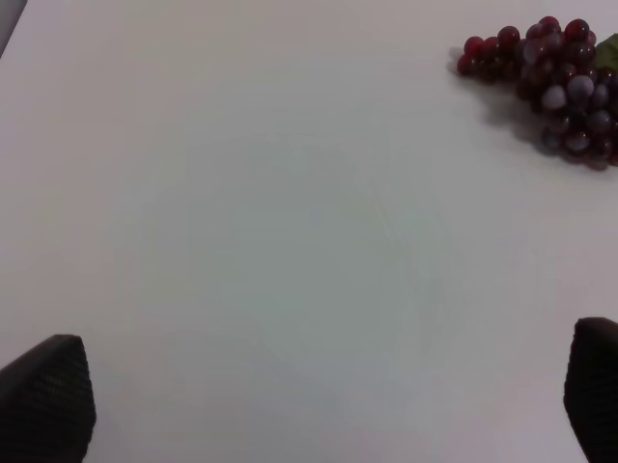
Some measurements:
Tell me if the spot at pixel (108, 73) is nearer to the camera than 10 inches. Write 1 for yes and 0 for no.
=> 0
Let me know whether the spot at pixel (569, 400) is farther from the camera than 3 inches. Write 1 for yes and 0 for no.
=> 1
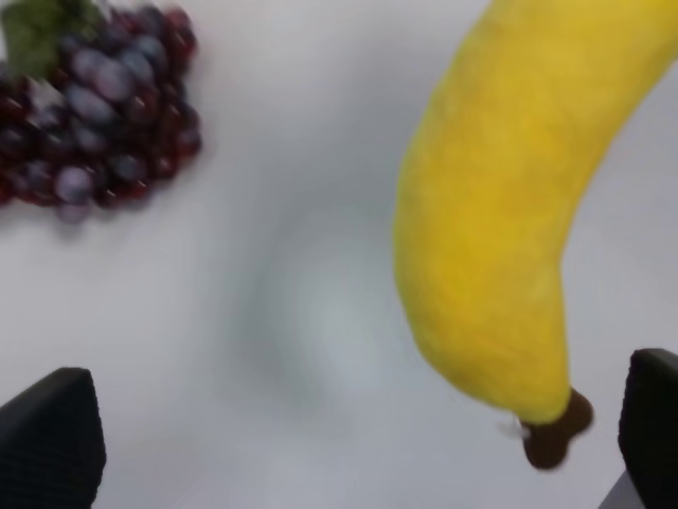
Tell me if the spot at pixel (93, 293) is nearer to the camera than 10 inches. Write 1 for yes and 0 for no.
=> 0
Let me know whether the spot at pixel (114, 339) is farther from the camera than 40 inches. Write 1 for yes and 0 for no.
=> 0
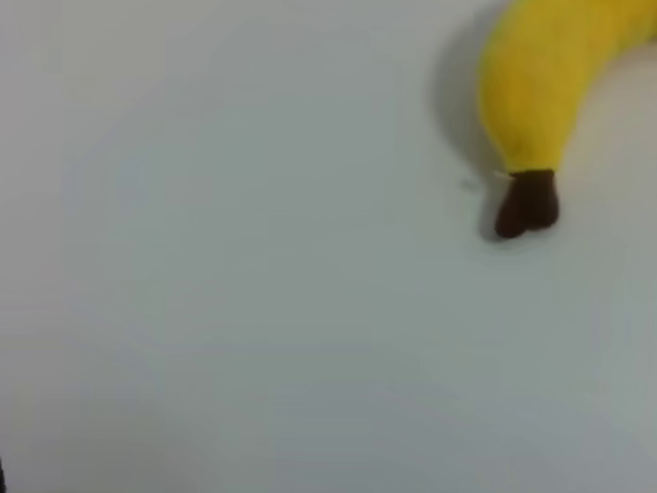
Tell me if the spot at pixel (548, 13) is nearer to the camera than 30 inches. Write 1 for yes and 0 for no.
=> 1
Let me know whether the spot at pixel (609, 42) is farther from the camera than 29 inches. Write 1 for yes and 0 for no.
=> 0
